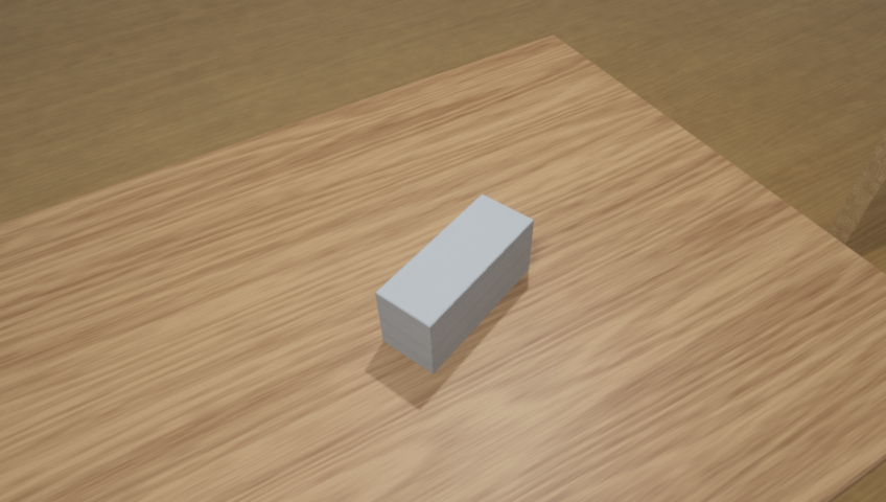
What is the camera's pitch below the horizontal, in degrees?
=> 47°
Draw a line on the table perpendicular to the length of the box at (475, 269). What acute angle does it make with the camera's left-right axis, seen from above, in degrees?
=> 40°
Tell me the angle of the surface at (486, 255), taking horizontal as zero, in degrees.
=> 0°
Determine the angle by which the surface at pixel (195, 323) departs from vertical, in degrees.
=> 90°
